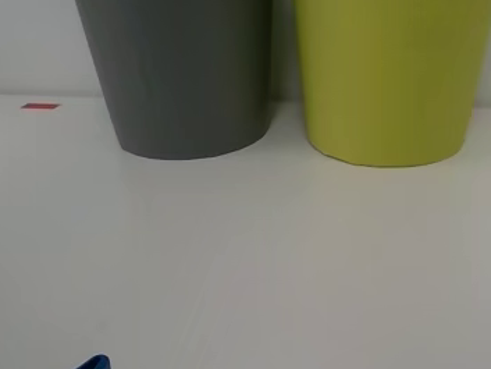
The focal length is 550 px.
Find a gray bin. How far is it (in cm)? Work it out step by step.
Position in the image: (175, 9)
Edge pixels: (81, 18), (270, 18)
Apparent span = 270 - 81 = 189 px
Real span ≈ 16.5 cm
Distance = focal length · real span / apparent span = 550 · 16.5 / 189 = 48.0 cm
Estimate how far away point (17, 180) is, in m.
0.481
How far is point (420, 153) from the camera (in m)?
0.487
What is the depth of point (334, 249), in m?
0.376
